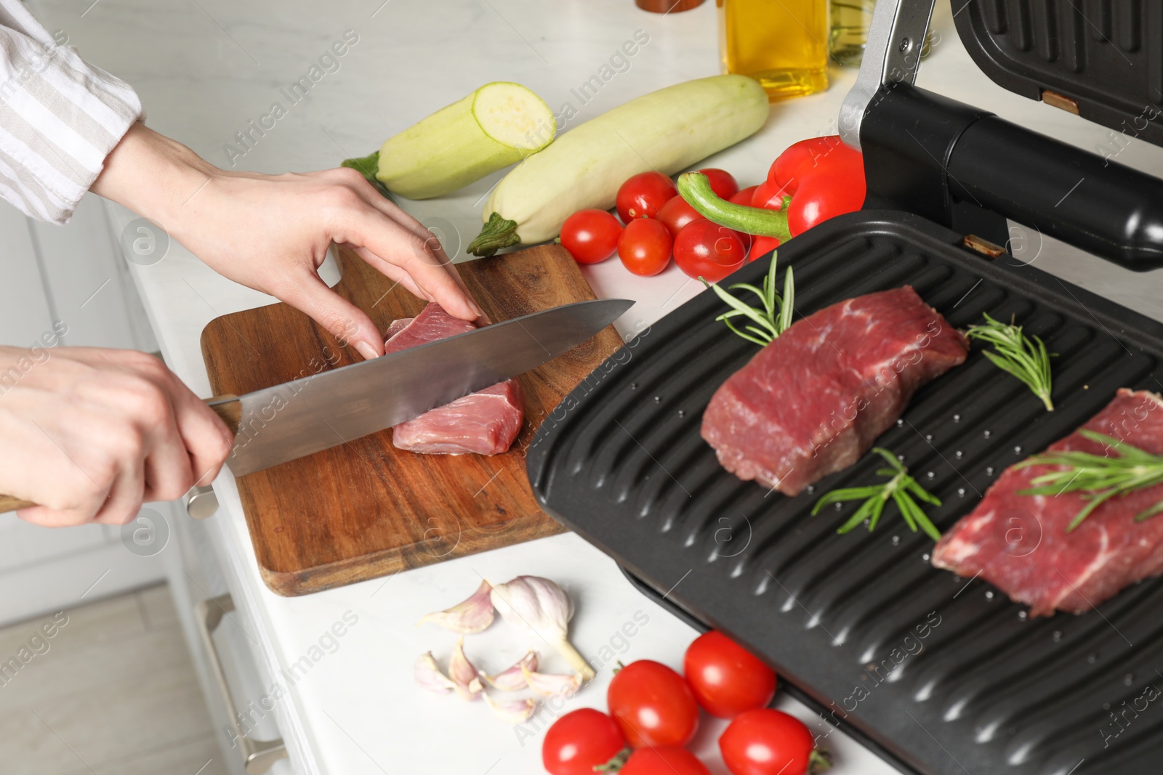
In this picture, how far from the camera is the green zucchini located at column 620, row 155, in inches? Leave out the unit.
Answer:
37.9
Estimate how far from the lens pixel column 432, row 587 is. (Unit: inches) Leave out the unit.
Answer:
28.7
Tell me which of the cherry tomato located at column 653, row 705 and pixel column 75, row 28 is more distant from the lens.
Answer:
pixel column 75, row 28
